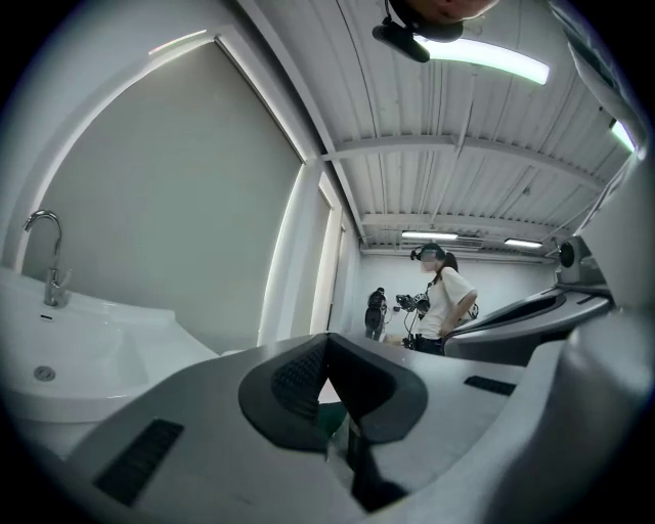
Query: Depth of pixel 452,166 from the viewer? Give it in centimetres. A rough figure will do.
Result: 137 cm.
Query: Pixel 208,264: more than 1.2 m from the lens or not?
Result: nope
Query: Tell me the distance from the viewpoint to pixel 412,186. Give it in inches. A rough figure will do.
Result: Depth: 85 in.
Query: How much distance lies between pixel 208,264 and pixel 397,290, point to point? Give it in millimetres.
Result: roughly 3736 mm
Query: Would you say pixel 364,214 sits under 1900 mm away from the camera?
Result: nope
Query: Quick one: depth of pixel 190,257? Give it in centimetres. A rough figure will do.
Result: Roughly 70 cm from the viewpoint.
